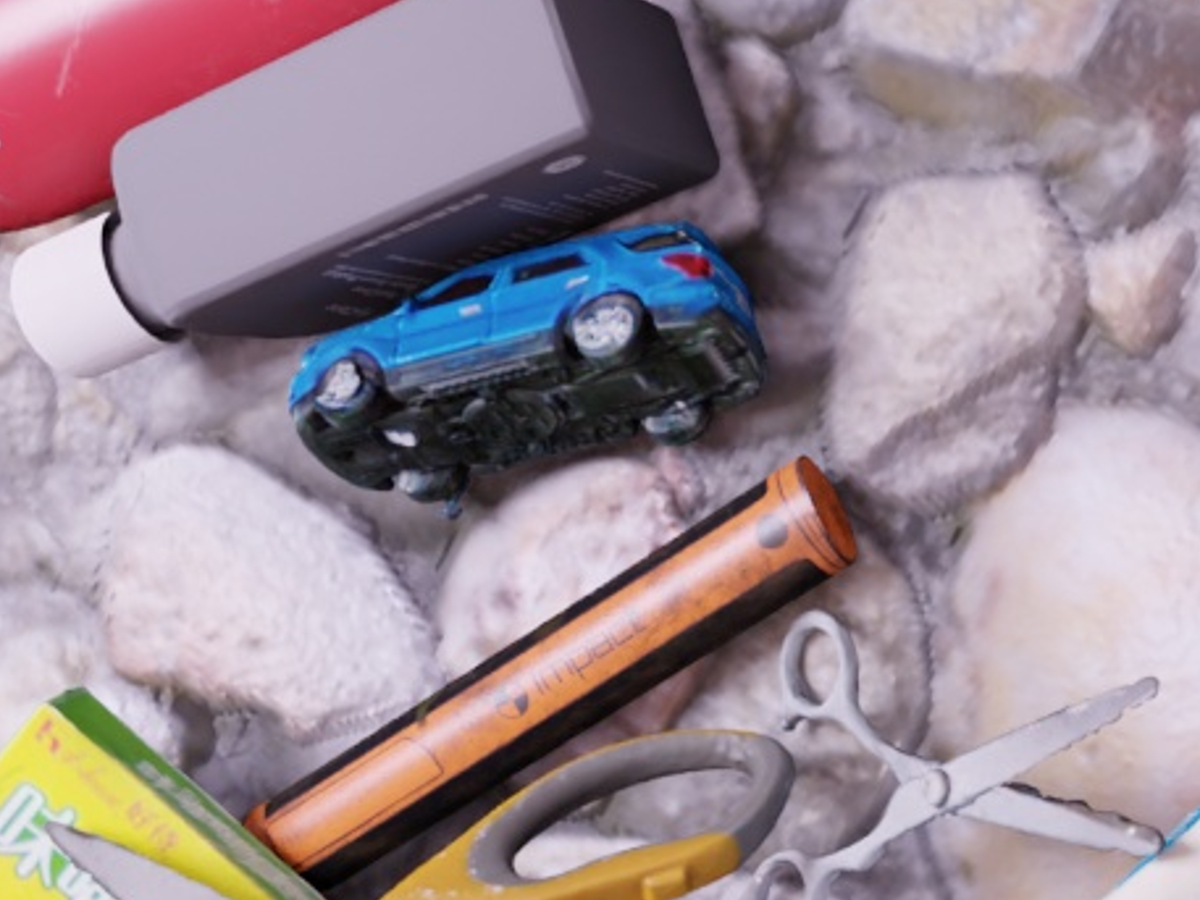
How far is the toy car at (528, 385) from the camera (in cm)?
60.3
